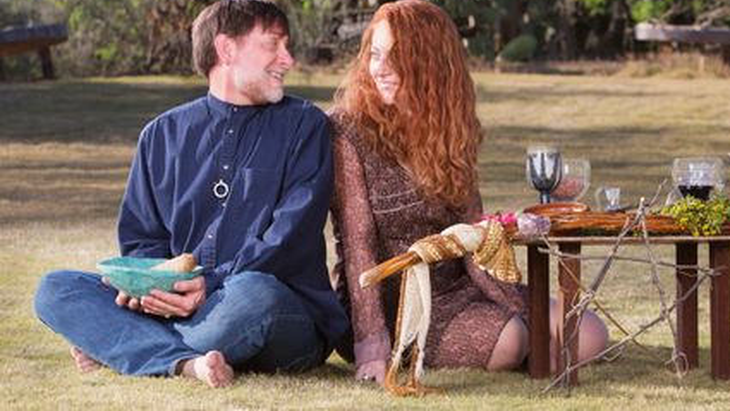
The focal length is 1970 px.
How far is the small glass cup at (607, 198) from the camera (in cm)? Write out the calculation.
Edge pixels: (594, 198), (621, 198)
Real size ≈ 7.9 cm
Size in the image = 621 - 594 = 27 px
Distance = focal length * real size / size in the image = 1970 * 7.9 / 27 = 576.4 cm
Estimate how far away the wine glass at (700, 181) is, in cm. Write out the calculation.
Edge pixels: (671, 178), (723, 178)
Real size ≈ 15.5 cm
Size in the image = 723 - 671 = 52 px
Distance = focal length * real size / size in the image = 1970 * 15.5 / 52 = 587.2 cm
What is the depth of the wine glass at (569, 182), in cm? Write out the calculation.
Edge pixels: (571, 157), (571, 201)
Real size ≈ 13.2 cm
Size in the image = 201 - 157 = 44 px
Distance = focal length * real size / size in the image = 1970 * 13.2 / 44 = 591.0 cm
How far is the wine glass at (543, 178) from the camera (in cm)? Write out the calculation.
Edge pixels: (543, 145), (543, 204)
Real size ≈ 17.7 cm
Size in the image = 204 - 145 = 59 px
Distance = focal length * real size / size in the image = 1970 * 17.7 / 59 = 591.0 cm
